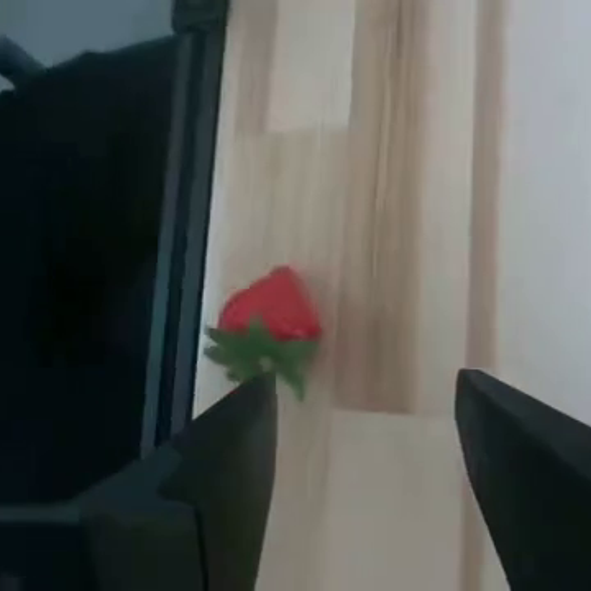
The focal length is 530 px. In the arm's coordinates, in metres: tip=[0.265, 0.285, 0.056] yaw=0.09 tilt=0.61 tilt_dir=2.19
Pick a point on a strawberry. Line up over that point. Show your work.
Strawberry: at (268, 330)
Going straight down, the gripper lands at: (417, 386)
Error right in the picture ≈ -0.039 m
Error up in the picture ≈ 0.017 m
Picture right, in the arm's axes = (cos(yaw), sin(yaw)) = (cos(0.09), sin(0.09)) = (0.996, 0.090)
Picture up, in the arm's axes = (-sin(yaw), cos(yaw)) = (-0.090, 0.996)
Move = error right × picture right + error up × picture up = -0.039 × (0.996, 0.090) + 0.017 × (-0.090, 0.996) = (-0.040, 0.013) m
Target = tip + move = (0.265, 0.285) + (-0.040, 0.013) = (0.225, 0.298) m
Distance to move = √((-0.040)² + 0.013²) = 0.042 m
Already lined up (within 0.02 m)? 0.042 ≥ 0.02, so no
